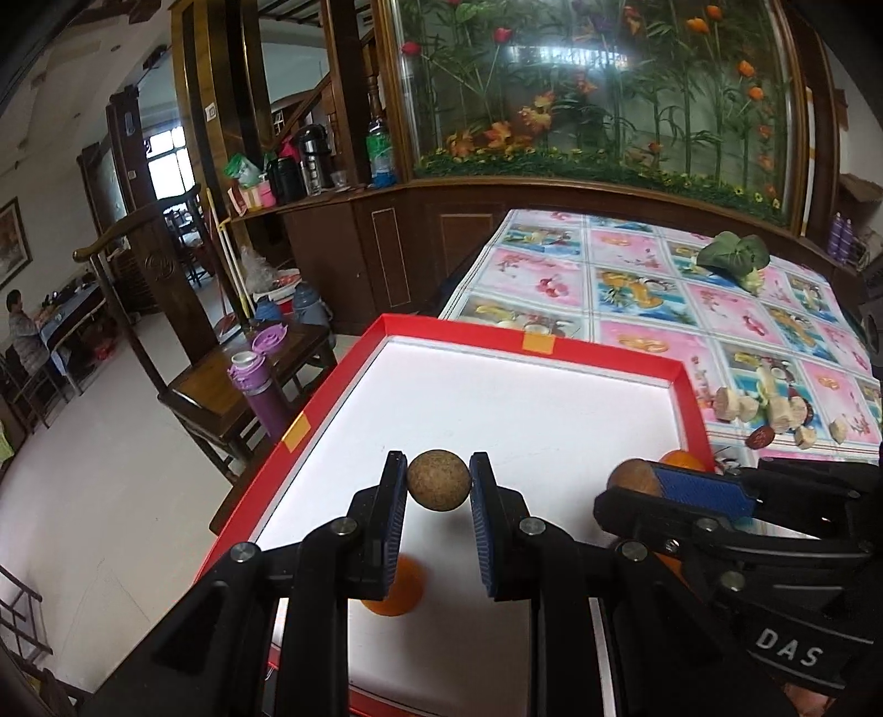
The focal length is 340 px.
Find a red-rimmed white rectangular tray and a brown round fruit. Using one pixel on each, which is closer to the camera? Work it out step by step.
Red-rimmed white rectangular tray: pixel (556, 412), depth ≈ 22.9 cm
Brown round fruit: pixel (440, 481), depth ≈ 10.6 cm
Compare the depths: 10.6 < 22.9
Answer: brown round fruit
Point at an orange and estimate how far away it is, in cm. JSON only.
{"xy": [406, 591], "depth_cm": 12.6}
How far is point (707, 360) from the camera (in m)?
0.260
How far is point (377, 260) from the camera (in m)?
1.466
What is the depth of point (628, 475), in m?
0.119
